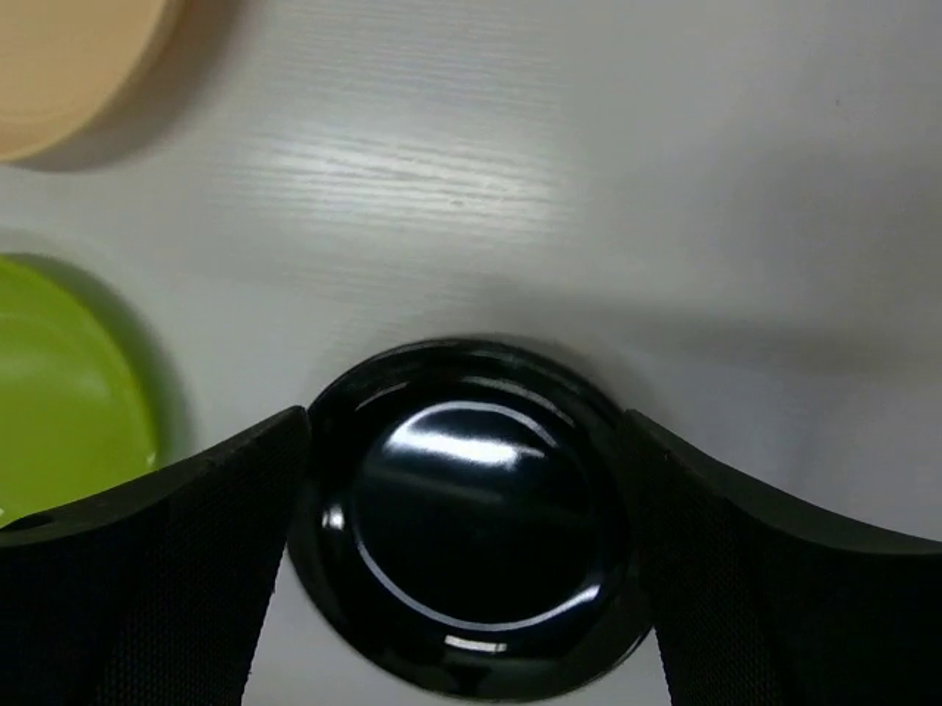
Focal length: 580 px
Counting only the direction the gripper points, the black plate @ [464, 530] is ahead of the jaw tips by 0.008 m.
